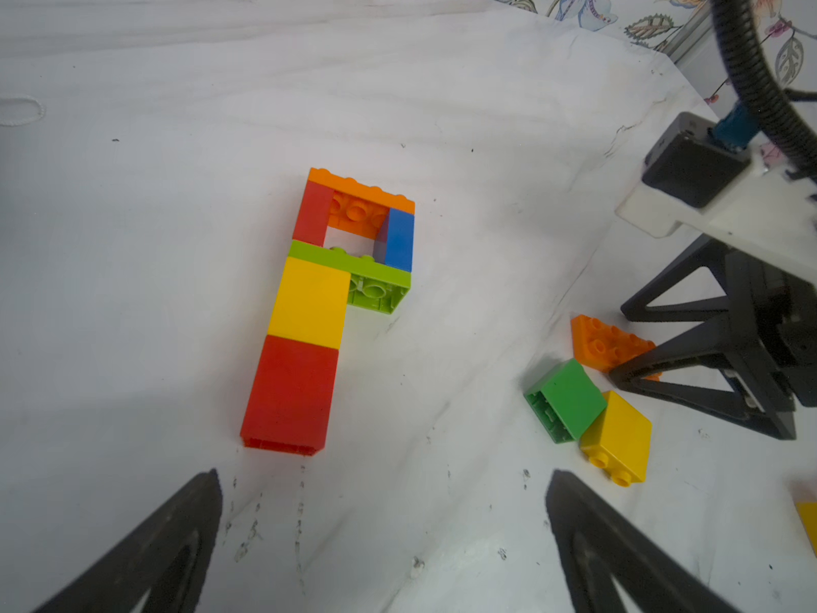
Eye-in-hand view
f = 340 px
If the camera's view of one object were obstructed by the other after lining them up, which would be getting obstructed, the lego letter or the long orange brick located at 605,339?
The long orange brick
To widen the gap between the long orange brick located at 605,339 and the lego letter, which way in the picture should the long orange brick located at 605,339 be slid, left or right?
Right
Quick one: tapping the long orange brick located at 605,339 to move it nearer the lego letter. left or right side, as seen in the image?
Right
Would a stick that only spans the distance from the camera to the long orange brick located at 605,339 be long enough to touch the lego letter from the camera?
Yes
